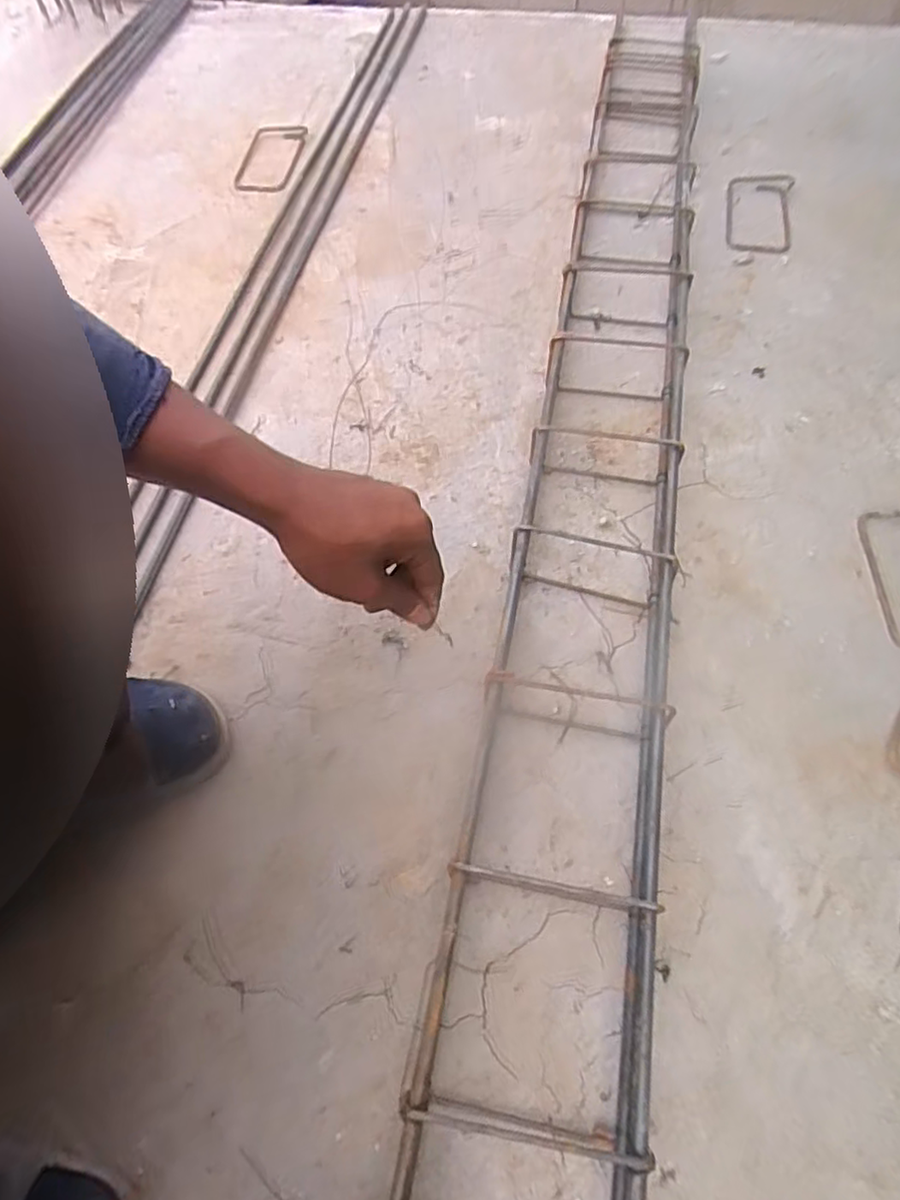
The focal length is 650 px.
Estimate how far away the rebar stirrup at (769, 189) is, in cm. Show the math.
Endpoints: (759, 175), (759, 255)
True size ≈ 11.2 cm
Size in the image = 255 − 175 = 80 px
Depth = focal length × true size ÷ size in the image = 650 × 11.2 ÷ 80 = 91.0 cm
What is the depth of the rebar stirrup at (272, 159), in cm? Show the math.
Endpoints: (287, 125), (256, 193)
True size ≈ 11.6 cm
Size in the image = √((287 − 256)² + (193 − 125)²) = 75 px
Depth = focal length × true size ÷ size in the image = 650 × 11.6 ÷ 75 = 100.5 cm
